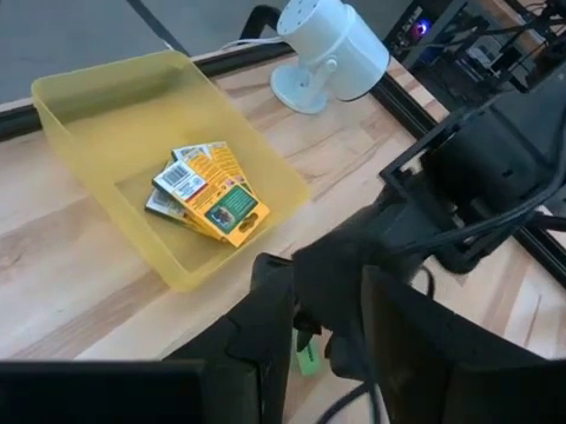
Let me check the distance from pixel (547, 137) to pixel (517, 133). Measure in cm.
2.1 cm
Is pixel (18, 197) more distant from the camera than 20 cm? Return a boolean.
true
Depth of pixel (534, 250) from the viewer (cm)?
69.2 cm
